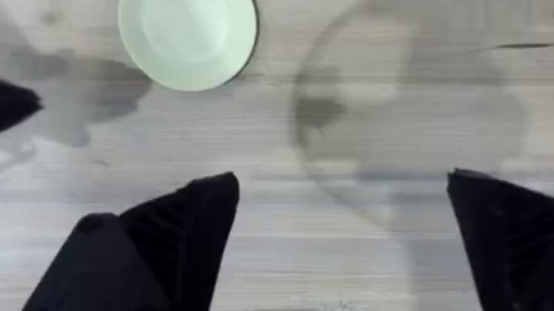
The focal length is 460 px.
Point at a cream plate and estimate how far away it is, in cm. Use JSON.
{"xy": [187, 8], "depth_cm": 38.5}
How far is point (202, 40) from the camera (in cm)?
39.0
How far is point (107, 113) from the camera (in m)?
0.411
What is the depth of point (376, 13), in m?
0.390
